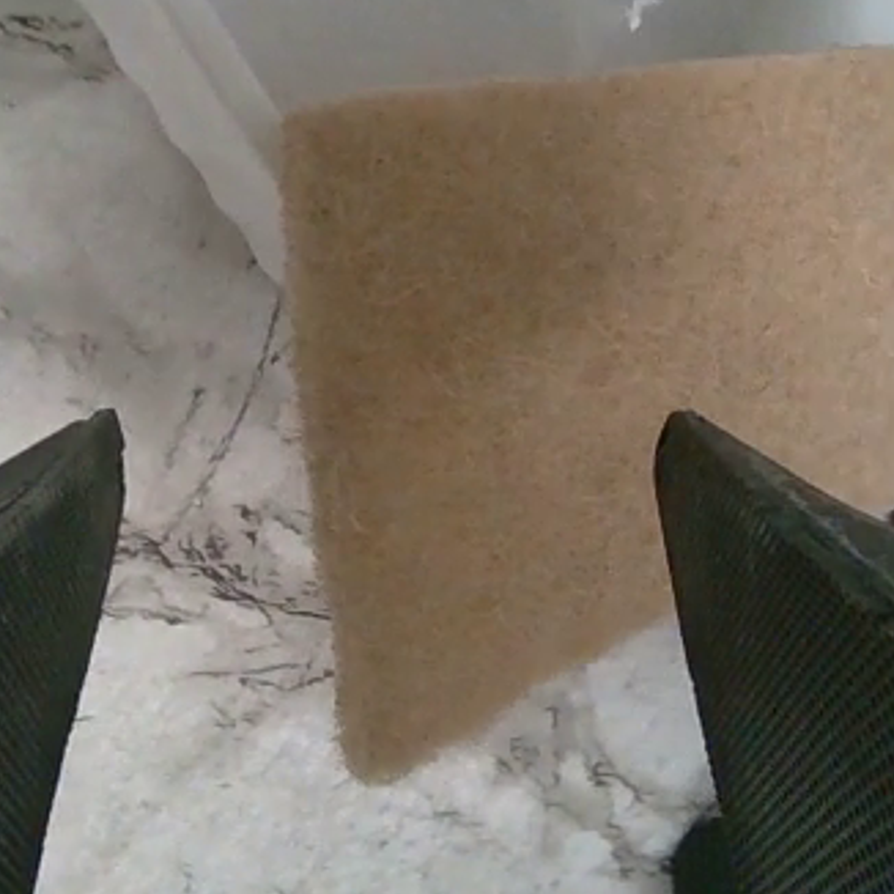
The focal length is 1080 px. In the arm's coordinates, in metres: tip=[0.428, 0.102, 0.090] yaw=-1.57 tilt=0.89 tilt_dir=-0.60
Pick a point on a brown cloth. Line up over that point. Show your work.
Brown cloth: at (538, 270)
Where the gripper would land: (363, 448)
Offset right in the image ≈ 0.032 m
Offset up in the image ≈ 0.022 m
Image right, in the arm's axes = (cos(yaw), sin(yaw)) = (cos(-1.57), sin(-1.57)) = (0.001, -1.000)
Image up, in the arm's axes = (-sin(yaw), cos(yaw)) = (1.000, 0.001)
Move = offset right · image right + offset up · image up = 0.032 · (0.001, -1.000) + 0.022 · (1.000, 0.001) = (0.022, -0.032) m
New position = tip + move = (0.428, 0.102) + (0.022, -0.032) = (0.450, 0.070) m
Distance to move = √(0.022² + (-0.032)²) = 0.039 m
Already lined up (within 0.02 m)? 0.039 ≥ 0.02, so no
